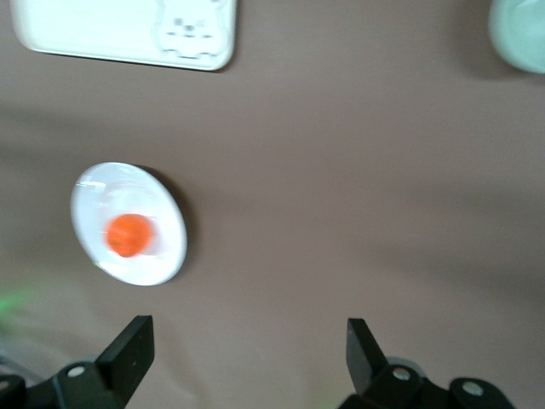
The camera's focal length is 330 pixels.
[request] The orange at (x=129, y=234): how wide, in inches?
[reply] Maybe 3.1 inches.
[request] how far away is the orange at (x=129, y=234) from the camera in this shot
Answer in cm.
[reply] Depth: 53.8 centimetres.
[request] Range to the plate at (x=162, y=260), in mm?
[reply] The plate at (x=162, y=260) sits about 596 millimetres away.
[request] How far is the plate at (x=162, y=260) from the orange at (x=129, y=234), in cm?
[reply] Just about 8.4 centimetres.
